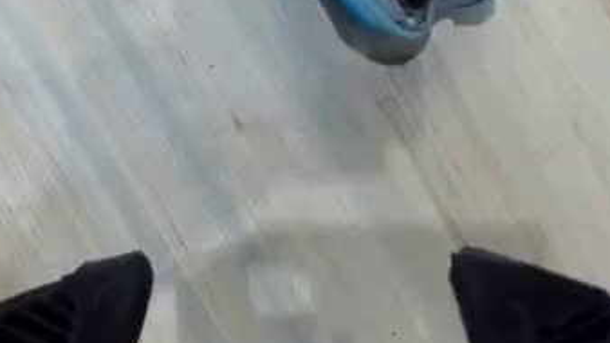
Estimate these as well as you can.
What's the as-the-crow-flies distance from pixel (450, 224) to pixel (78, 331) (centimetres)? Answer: approximately 26.8 centimetres
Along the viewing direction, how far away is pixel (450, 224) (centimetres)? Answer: approximately 37.8 centimetres
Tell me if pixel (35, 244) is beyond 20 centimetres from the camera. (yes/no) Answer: yes
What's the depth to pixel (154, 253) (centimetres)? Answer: approximately 37.9 centimetres
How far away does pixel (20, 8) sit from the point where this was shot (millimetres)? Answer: approximately 381 millimetres
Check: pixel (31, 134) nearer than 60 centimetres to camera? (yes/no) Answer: yes
